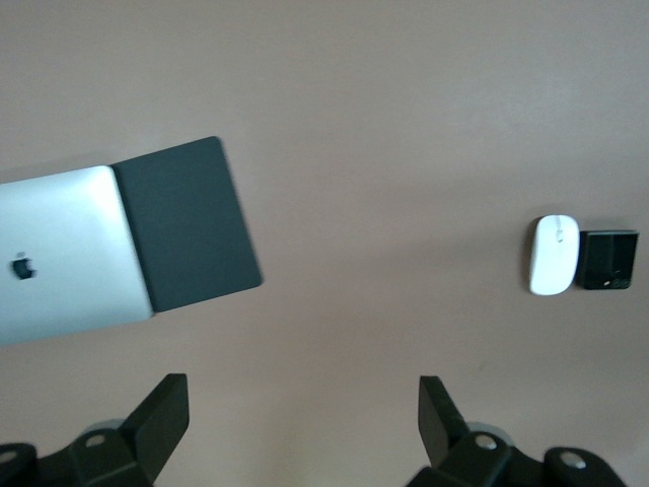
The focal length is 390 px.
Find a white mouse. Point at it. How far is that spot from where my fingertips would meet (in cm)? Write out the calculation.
Where the fingertips would meet: pixel (303, 396), depth ≈ 16.4 cm
White mouse: pixel (555, 249), depth ≈ 52.9 cm
Ahead = object depth - fingertip depth = 52.9 - 16.4 = 36.5 cm
Right of the fingertips ≈ 31.8 cm
Down from the fingertips ≈ -6.1 cm
Distance = √(ahead² + right² + down²) = √(36.5² + 31.8² + (-6.1)²) = 48.8 cm
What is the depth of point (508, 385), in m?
0.589
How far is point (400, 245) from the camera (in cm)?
54.2
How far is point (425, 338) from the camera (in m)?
0.570
